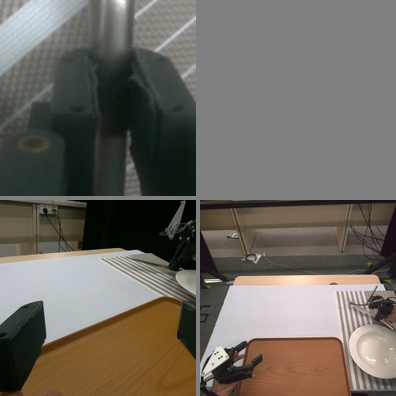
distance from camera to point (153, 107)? Point (153, 107) sits about 76 mm away.
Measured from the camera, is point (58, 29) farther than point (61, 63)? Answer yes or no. Yes
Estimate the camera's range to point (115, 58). I'd say 95 mm.
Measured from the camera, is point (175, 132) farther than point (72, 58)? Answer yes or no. No
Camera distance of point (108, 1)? 90 mm or so.
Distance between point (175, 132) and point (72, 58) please Looks like 32 mm.
